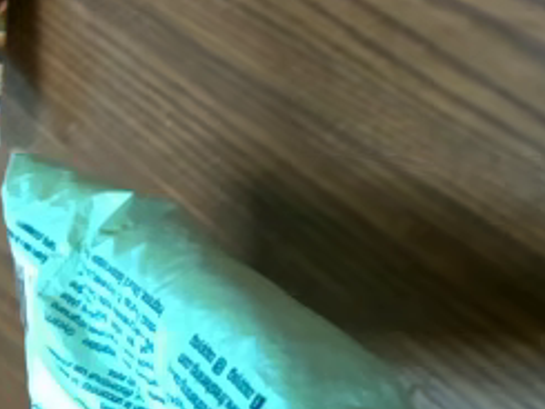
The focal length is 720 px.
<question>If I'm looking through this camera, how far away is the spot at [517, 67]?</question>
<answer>13.8 centimetres.</answer>
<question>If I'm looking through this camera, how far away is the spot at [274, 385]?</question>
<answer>7.9 centimetres.</answer>
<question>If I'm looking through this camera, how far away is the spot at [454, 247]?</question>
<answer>15.0 centimetres.</answer>
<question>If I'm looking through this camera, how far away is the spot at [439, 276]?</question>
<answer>15.3 centimetres.</answer>
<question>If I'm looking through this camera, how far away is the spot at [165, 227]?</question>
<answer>12.0 centimetres.</answer>
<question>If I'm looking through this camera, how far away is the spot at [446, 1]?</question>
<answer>14.6 centimetres.</answer>
